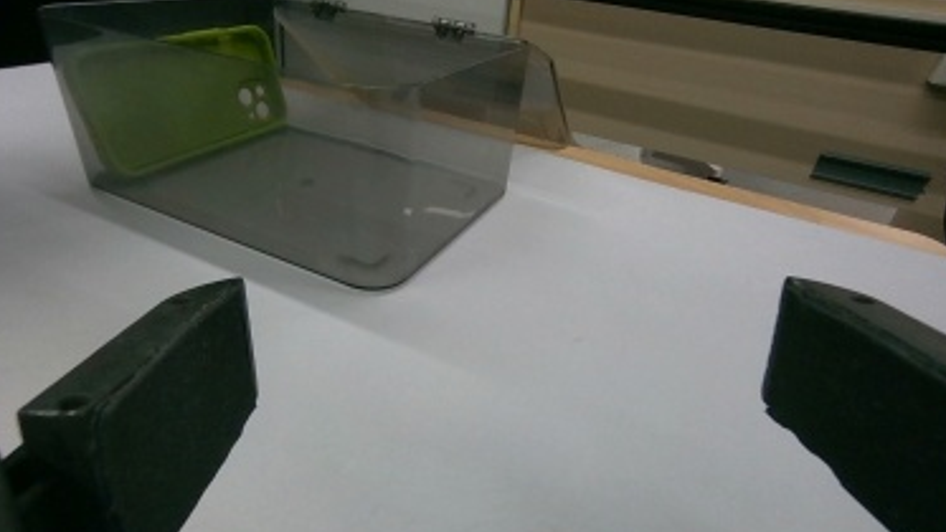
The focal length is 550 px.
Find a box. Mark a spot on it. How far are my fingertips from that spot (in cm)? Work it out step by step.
Where the fingertips would meet: pixel (503, 305), depth ≈ 11.2 cm
Box: pixel (298, 122), depth ≈ 23.6 cm
Forward = object depth - fingertip depth = 23.6 - 11.2 = 12.4 cm
Right of the fingertips ≈ -7.8 cm
Down from the fingertips ≈ -6.9 cm
Total distance = √(forward² + right² + down²) = √(12.4² + (-7.8)² + (-6.9)²) = 16.2 cm
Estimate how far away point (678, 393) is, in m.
0.226
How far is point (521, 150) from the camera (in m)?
0.459
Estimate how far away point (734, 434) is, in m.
0.210
